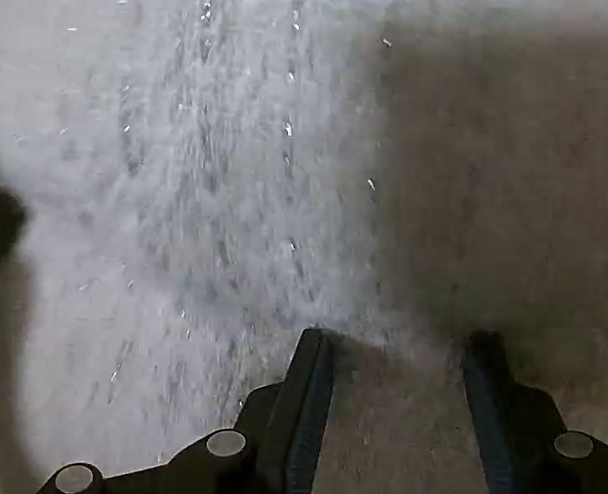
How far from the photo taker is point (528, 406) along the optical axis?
0.08m

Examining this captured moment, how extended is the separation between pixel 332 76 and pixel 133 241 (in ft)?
0.25

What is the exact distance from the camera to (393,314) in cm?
11.5

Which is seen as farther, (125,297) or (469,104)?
(125,297)

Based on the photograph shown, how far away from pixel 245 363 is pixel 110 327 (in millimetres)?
50

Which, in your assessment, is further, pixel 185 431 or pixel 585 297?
pixel 185 431

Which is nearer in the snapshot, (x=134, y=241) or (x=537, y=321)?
(x=537, y=321)

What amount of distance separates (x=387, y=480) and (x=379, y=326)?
46mm

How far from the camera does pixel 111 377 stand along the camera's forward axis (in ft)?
0.51

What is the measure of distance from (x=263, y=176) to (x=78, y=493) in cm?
7.9

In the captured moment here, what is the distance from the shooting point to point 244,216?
124 mm

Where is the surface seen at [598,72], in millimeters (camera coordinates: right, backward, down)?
(56, -84, -34)

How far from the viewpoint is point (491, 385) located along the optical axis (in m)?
0.09

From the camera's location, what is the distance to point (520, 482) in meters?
0.07

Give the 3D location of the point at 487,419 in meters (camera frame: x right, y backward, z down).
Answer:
(0.033, -0.087, 0.032)

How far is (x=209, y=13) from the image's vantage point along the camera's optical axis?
0.373 feet

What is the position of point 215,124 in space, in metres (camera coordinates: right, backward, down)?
(-0.022, -0.120, -0.029)

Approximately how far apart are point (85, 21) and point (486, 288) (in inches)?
5.13

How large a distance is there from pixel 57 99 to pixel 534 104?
134 mm

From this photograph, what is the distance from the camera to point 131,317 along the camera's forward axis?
149 millimetres

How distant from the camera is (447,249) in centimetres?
10.6
